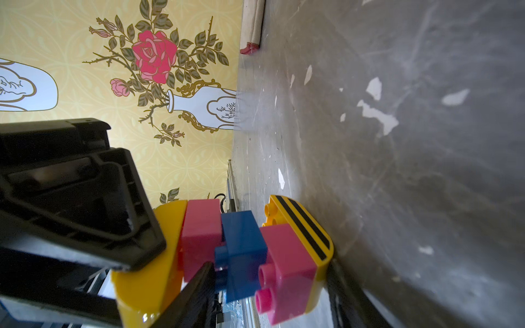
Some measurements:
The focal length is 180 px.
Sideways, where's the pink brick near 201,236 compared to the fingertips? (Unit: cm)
Probably 3.3 centimeters to the left.
